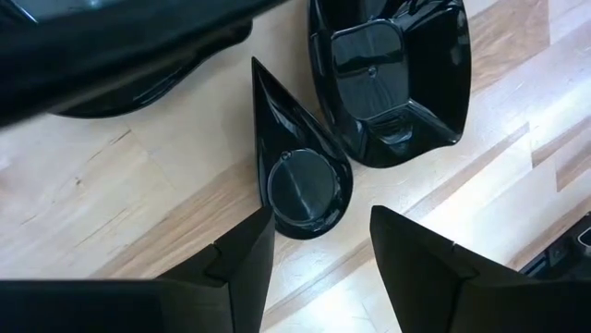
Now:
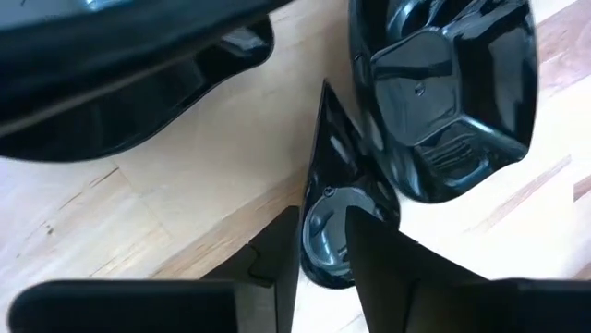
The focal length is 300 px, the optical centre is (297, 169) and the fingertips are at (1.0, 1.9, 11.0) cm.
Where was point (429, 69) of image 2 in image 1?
[384, 57]
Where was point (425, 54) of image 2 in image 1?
[377, 42]
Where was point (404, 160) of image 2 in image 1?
[357, 132]
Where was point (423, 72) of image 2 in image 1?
[378, 59]
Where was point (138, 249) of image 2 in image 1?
[148, 198]
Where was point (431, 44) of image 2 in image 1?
[383, 34]
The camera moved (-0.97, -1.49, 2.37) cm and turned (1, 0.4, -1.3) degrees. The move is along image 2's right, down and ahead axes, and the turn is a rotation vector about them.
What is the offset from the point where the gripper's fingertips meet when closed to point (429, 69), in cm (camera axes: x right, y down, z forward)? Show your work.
Match in image 1: (384, 57)
Lens distortion: small
Without the rotation = (384, 57) rotated by (-1, -0.4, 1.3) degrees = (384, 65)
Parallax in x = 384 − 429 = -45 px
Pixels from centre = 384 − 297 = 87 px
Depth = (focal length × move right − pixels from centre × move ahead) / parallax = (300 × (-0.97) − 87 × 2.37) / (-45) = (-291 − 206.19) / (-45) = -497.19 / (-45) = 11.0 cm
Right of the camera = (x − centre x) × depth / focal length = (429 − 297) × 11.0 / 300 = 4.8 cm
Down from the camera = (y − centre y) × depth / focal length = (69 − 169) × 11.0 / 300 = -3.7 cm
Offset = (right, down, depth) − fingertips = (4.8, -3.7, 11.0) − (1.0, 1.9, 11.0) = (3.8, -5.6, 0.0) cm
Between the fingers? no
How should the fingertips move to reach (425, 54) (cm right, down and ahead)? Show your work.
Match in image 1: (377, 42)
Lens distortion: small
Without the rotation = (377, 42) rotated by (-1, -0.4, 1.3) degrees = (377, 50)
Parallax in x = 377 − 425 = -48 px
Pixels from centre = 377 − 297 = 80 px
Depth = (focal length × move right − pixels from centre × move ahead) / parallax = (300 × (-0.97) − 80 × 2.37) / (-48) = (-291 − 189.6) / (-48) = -480.6 / (-48) = 10.0 cm
Right of the camera = (x − centre x) × depth / focal length = (425 − 297) × 10.0 / 300 = 4.3 cm
Down from the camera = (y − centre y) × depth / focal length = (54 − 169) × 10.0 / 300 = -3.8 cm
Offset = (right, down, depth) − fingertips = (4.3, -3.8, 10.0) − (1.0, 1.9, 11.0) = (3.3, -5.7, -1.0) cm
Between the fingers? no
